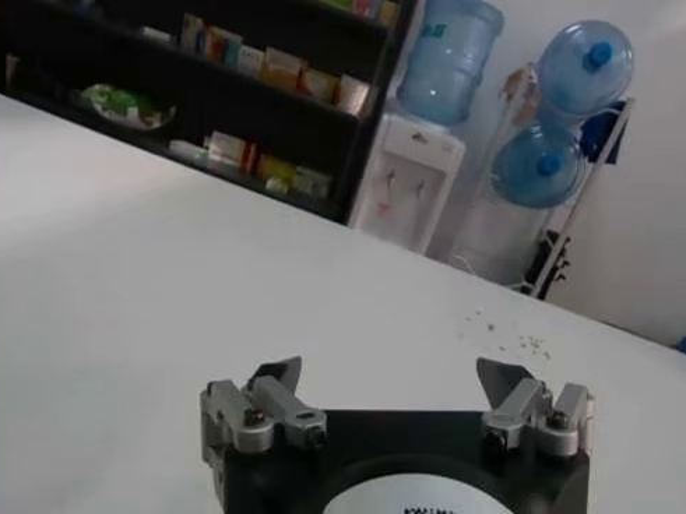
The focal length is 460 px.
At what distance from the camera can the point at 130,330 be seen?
35.4 centimetres

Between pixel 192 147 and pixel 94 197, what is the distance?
146.0cm

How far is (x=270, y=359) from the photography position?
372 mm

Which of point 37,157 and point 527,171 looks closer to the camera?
point 37,157

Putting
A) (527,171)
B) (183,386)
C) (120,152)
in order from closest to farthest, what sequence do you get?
(183,386) < (120,152) < (527,171)

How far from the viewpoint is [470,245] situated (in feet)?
6.554

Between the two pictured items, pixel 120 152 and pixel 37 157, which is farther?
pixel 120 152

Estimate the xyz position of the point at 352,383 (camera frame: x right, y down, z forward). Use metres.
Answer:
(0.008, 0.103, 0.374)

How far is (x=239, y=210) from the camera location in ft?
2.081

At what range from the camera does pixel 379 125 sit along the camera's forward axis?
5.202ft

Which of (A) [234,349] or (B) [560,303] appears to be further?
(B) [560,303]

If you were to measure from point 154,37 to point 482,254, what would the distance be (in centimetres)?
159.9

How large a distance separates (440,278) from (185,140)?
173.1 centimetres

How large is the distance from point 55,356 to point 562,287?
202.6cm

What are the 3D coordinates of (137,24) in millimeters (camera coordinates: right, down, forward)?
(-853, -969, 1948)

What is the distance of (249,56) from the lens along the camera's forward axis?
1792mm

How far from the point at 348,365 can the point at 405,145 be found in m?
1.222

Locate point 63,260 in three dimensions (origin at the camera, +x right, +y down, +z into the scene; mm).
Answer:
(-243, 3, 411)

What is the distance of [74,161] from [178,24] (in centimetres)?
157.4

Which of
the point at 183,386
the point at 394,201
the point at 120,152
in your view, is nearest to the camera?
the point at 183,386

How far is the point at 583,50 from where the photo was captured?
1.253 metres

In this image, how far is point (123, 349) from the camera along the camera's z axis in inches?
13.16

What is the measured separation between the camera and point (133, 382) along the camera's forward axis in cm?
31.0
